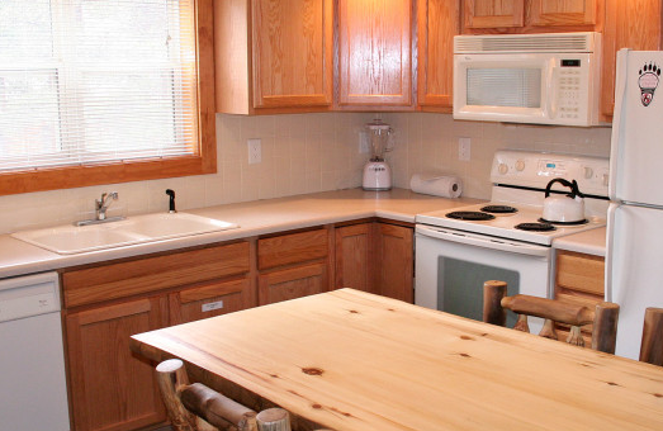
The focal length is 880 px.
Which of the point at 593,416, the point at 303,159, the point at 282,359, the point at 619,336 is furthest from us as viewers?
the point at 303,159

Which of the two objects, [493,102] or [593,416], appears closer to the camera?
[593,416]

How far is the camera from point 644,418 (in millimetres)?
1711

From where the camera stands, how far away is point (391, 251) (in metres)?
4.34

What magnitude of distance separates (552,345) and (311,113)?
2.76 meters

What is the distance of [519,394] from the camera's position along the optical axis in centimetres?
184

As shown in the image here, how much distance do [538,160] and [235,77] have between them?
1.52 metres

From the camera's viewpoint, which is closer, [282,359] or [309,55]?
[282,359]

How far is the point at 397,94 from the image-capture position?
14.5ft

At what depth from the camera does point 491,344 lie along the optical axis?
2.19 meters

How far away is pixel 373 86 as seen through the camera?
4444 mm

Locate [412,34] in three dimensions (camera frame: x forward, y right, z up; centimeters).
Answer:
(435, 40, 89)

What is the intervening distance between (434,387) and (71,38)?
2.69 meters

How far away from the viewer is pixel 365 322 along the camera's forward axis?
238 centimetres

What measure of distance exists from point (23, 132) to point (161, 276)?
2.89 ft

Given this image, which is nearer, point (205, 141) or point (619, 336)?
point (619, 336)

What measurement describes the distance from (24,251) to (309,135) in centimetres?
183

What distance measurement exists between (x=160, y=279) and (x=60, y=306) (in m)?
0.43

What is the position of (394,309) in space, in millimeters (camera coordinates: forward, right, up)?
(2508, 181, -270)

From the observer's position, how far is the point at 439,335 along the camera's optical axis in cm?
226

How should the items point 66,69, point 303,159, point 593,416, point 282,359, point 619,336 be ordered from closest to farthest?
point 593,416 < point 282,359 < point 619,336 < point 66,69 < point 303,159

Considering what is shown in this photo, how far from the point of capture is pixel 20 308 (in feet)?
10.6

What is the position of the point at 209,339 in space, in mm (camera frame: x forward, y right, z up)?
(2244, -306, -312)
